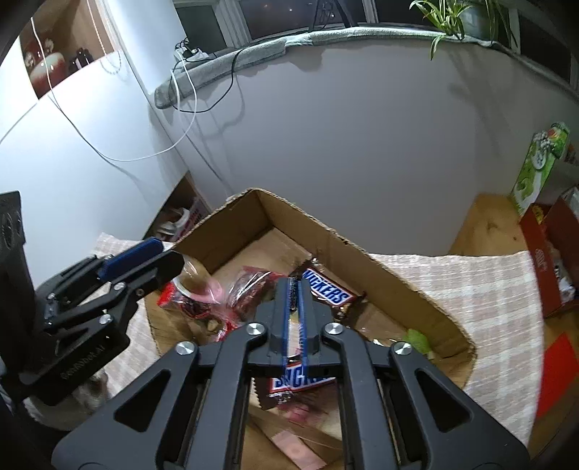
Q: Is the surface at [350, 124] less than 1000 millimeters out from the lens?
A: Yes
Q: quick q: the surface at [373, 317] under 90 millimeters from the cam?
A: No
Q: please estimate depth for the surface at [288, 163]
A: Approximately 612 millimeters
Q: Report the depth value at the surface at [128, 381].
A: Approximately 176 millimeters
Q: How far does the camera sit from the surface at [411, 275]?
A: Approximately 195 millimeters
